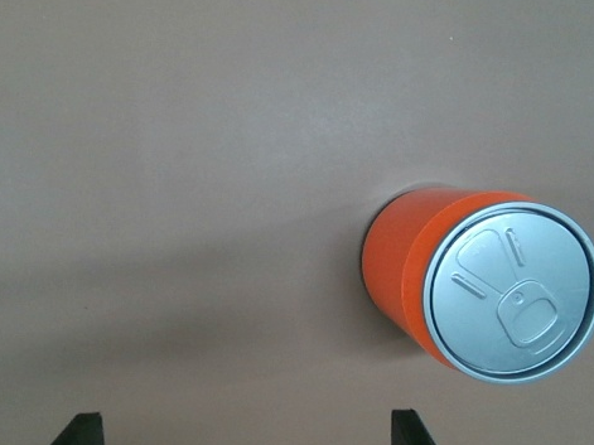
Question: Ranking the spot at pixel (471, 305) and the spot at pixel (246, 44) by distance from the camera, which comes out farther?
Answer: spot at pixel (246, 44)

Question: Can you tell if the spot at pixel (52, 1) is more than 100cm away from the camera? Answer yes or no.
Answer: No.

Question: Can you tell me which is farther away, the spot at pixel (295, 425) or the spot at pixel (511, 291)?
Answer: spot at pixel (295, 425)

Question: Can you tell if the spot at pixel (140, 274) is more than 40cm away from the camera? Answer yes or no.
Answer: Yes.

